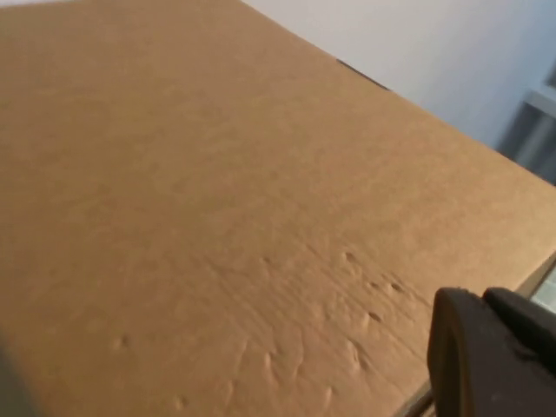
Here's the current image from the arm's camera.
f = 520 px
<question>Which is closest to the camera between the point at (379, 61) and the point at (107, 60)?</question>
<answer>the point at (107, 60)</answer>
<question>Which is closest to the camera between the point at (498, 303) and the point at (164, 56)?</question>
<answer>the point at (498, 303)</answer>
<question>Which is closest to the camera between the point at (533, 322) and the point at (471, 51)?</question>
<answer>the point at (533, 322)</answer>
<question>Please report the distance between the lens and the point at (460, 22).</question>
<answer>104.1 cm</answer>
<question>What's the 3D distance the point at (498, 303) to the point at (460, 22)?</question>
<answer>106.8 cm</answer>
